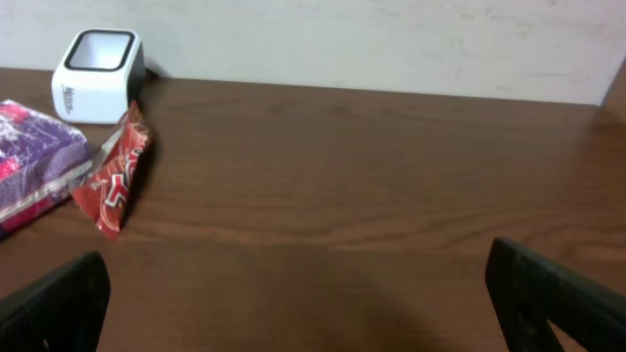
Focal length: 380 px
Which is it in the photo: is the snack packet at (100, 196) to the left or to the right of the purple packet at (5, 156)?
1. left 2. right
2
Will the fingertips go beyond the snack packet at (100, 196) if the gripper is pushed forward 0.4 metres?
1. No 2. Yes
2
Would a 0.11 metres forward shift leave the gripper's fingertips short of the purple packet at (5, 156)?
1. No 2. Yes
2
